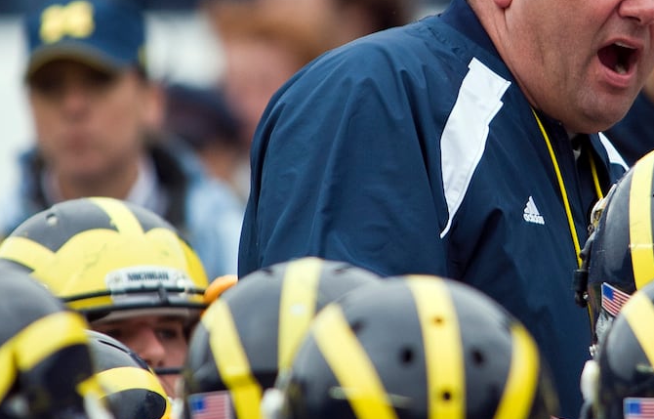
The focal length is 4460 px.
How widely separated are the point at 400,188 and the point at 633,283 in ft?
2.59

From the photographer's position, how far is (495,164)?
34.2 feet

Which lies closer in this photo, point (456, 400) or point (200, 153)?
point (456, 400)

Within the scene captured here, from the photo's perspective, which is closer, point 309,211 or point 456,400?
point 456,400

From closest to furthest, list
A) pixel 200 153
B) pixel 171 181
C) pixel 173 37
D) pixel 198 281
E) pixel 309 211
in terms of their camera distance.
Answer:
pixel 309 211 < pixel 198 281 < pixel 171 181 < pixel 200 153 < pixel 173 37

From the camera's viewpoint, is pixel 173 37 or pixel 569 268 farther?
pixel 173 37

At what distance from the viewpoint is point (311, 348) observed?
694cm

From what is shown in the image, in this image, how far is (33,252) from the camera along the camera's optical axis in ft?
37.7

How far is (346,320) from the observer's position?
698 centimetres

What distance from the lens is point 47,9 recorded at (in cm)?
1729

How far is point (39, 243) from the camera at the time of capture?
1153 centimetres

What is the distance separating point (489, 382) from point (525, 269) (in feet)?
11.1

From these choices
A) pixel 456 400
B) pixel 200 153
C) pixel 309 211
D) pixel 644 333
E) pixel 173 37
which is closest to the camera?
pixel 456 400

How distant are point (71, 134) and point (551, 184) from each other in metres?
6.01

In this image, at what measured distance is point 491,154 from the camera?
10463mm

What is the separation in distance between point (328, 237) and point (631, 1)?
1.23m

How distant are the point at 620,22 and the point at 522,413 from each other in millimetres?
3927

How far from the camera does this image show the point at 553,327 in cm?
1029

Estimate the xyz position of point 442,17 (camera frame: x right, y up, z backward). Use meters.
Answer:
(0.29, 0.48, -11.17)

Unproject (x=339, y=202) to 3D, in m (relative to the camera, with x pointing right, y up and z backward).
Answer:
(0.03, 0.02, -9.96)

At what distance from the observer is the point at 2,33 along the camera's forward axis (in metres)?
25.7

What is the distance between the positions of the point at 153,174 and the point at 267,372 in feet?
31.1

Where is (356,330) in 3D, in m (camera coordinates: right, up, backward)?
(0.05, -0.19, -6.93)
